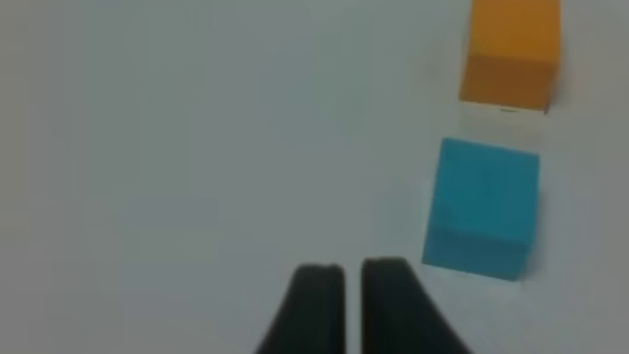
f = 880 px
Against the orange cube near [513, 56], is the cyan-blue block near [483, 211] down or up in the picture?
down
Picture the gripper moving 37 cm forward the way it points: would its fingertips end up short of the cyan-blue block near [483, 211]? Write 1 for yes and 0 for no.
0
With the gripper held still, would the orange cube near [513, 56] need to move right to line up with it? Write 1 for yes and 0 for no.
0
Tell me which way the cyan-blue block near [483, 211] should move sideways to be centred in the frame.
left
